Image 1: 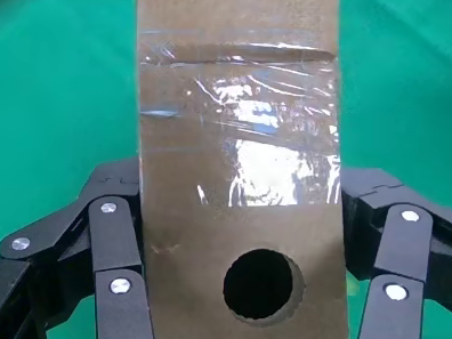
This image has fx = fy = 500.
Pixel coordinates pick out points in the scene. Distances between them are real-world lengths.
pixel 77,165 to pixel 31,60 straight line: 0.121 m
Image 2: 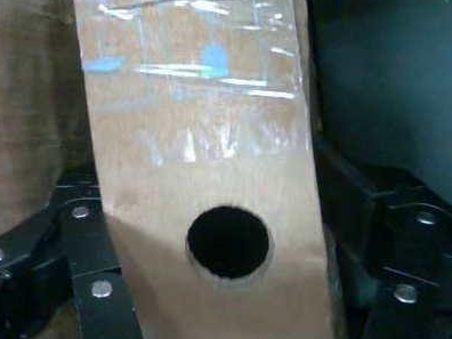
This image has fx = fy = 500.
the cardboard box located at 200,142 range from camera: 0.124 m
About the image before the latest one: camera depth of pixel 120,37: 0.522 m
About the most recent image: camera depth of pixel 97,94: 0.126 m
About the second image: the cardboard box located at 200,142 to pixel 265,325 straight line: 0.048 m
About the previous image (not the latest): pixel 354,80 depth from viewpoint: 0.566 m
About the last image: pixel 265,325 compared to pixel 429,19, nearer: pixel 265,325
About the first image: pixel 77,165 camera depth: 0.492 m
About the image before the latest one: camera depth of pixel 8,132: 0.483 m
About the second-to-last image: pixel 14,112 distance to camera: 0.487 m
